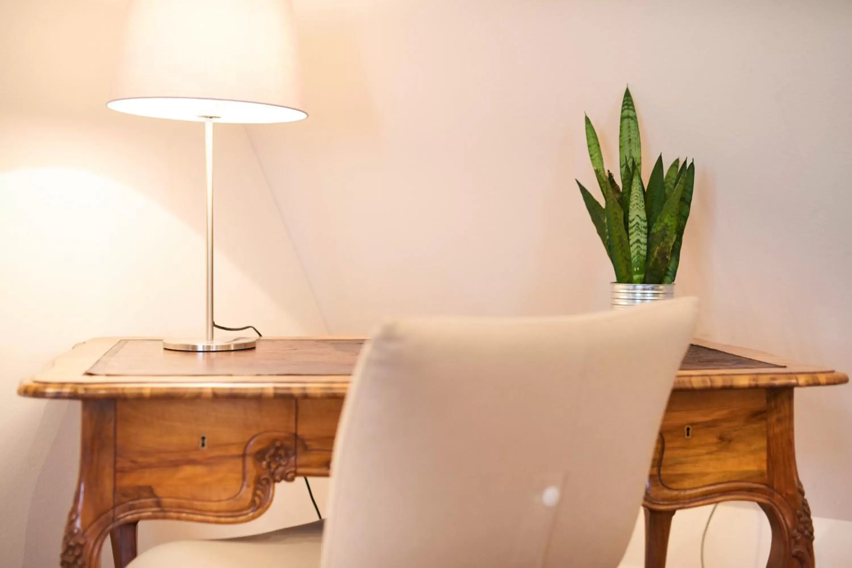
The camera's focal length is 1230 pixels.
[request] quick check: the silver metal plant pot or the desk top closer to cam?
[reply] desk top
[request] Need depth of the spot at pixel (497, 284) from the camera. Use meters. Number only.
[reply] 2.52
[request] how far away is the snake plant from the camera in this shot
Use meters. Number only.
[reply] 2.17
[request] What's the camera depth reading for the spot at pixel (472, 450), in meters? Number only.
[reply] 1.42
